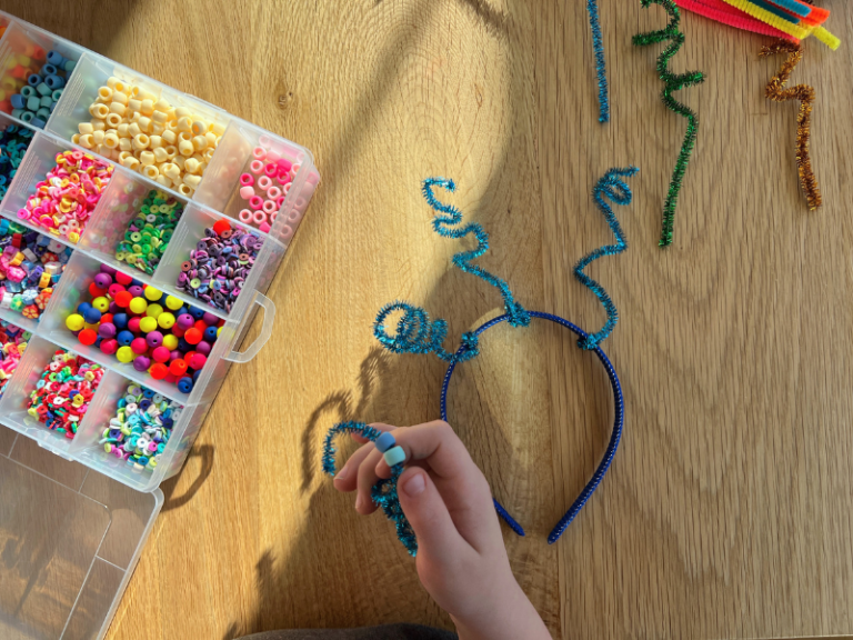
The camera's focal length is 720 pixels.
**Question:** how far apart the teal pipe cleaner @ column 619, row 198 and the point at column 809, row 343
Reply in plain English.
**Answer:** The teal pipe cleaner @ column 619, row 198 and the point at column 809, row 343 are 14.7 cm apart.

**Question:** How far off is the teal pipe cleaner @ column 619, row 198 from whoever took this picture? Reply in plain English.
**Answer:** The range from the camera to the teal pipe cleaner @ column 619, row 198 is 44.2 cm.

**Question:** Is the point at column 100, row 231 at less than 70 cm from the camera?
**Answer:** Yes.

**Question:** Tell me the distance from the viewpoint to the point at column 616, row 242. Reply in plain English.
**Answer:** In camera coordinates, the point at column 616, row 242 has a depth of 44.4 cm.

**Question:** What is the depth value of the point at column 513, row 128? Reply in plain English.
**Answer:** The image puts the point at column 513, row 128 at a depth of 45.1 cm.

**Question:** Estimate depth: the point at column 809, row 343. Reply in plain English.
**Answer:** Relative to the camera, the point at column 809, row 343 sits at a depth of 44.3 cm.

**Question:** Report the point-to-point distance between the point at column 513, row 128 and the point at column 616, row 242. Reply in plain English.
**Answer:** Taking depth into account, the point at column 513, row 128 and the point at column 616, row 242 are 9.6 cm apart.

